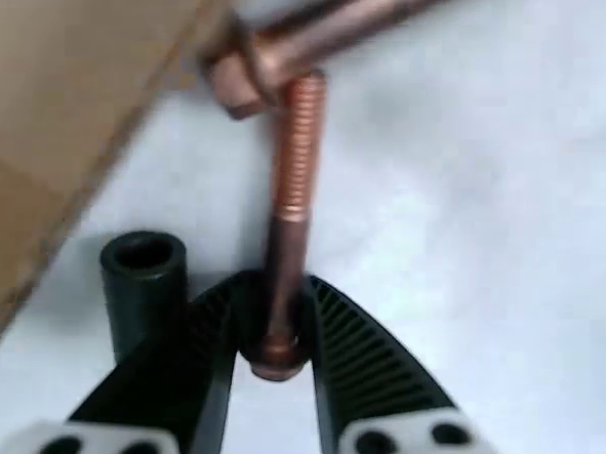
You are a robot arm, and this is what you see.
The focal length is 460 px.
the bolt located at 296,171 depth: 11.2 cm
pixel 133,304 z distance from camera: 11.4 cm
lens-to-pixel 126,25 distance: 9.5 cm
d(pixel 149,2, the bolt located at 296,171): 4.7 cm
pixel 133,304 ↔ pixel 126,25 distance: 6.4 cm
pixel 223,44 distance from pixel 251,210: 4.3 cm
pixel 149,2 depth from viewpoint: 9.3 cm
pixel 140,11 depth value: 9.4 cm
